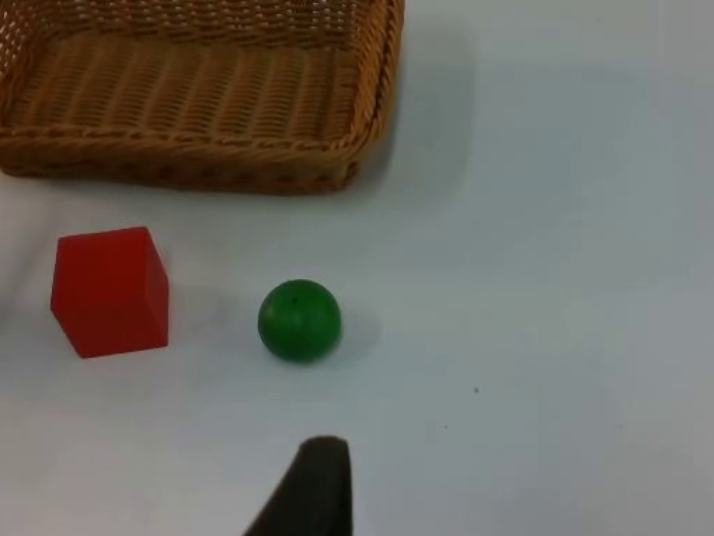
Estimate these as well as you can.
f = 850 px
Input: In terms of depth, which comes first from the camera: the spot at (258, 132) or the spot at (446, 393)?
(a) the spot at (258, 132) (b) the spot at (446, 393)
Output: b
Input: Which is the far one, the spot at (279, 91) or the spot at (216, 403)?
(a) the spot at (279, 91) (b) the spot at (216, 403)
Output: a
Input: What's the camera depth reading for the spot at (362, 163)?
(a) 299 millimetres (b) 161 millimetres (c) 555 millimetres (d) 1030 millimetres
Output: c
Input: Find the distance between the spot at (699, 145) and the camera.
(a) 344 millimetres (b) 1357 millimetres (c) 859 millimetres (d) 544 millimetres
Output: d
